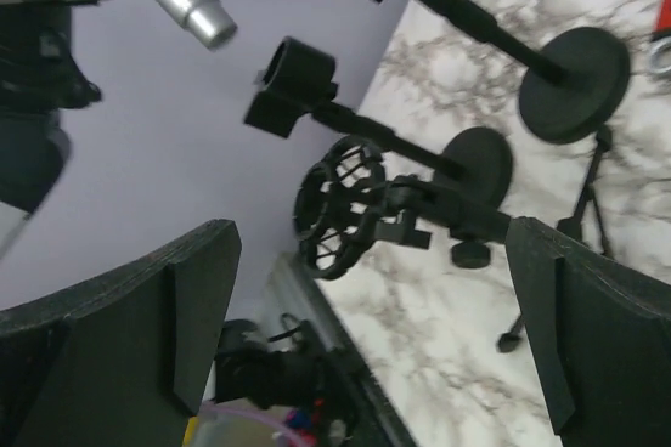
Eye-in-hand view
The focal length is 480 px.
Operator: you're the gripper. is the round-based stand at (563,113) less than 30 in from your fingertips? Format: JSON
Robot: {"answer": true}
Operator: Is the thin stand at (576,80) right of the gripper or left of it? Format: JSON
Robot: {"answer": "right"}
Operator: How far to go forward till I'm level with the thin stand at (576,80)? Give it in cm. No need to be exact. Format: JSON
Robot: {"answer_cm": 23}
